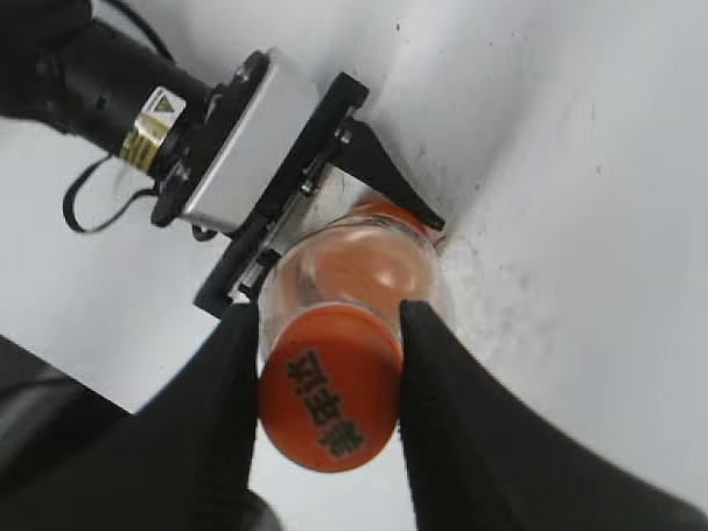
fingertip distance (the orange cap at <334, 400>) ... 2.0 cm.
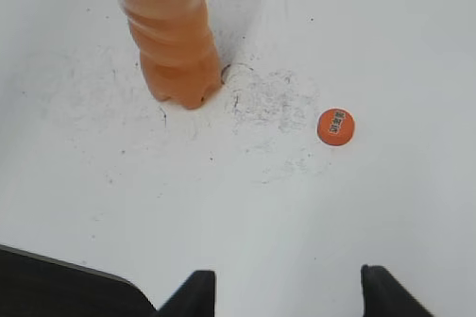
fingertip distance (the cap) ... 25.4 cm.
